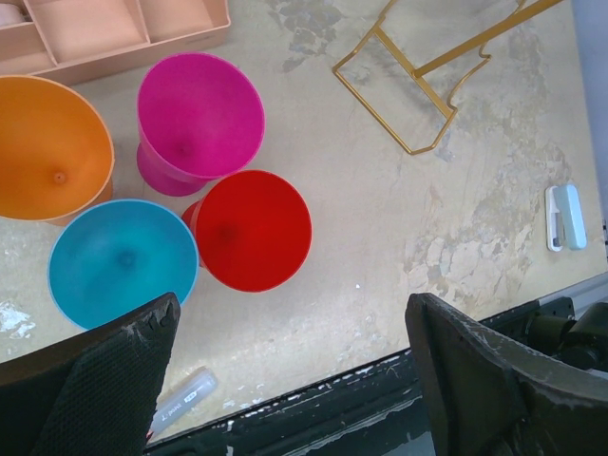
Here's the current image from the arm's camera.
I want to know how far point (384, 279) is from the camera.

51.9 centimeters.

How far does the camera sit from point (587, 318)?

51.9 centimeters.

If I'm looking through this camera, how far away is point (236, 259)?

35.6 centimeters.

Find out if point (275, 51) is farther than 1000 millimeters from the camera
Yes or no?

No.

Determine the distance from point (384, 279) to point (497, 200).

23.6 centimeters.

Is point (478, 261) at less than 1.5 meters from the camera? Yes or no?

Yes.

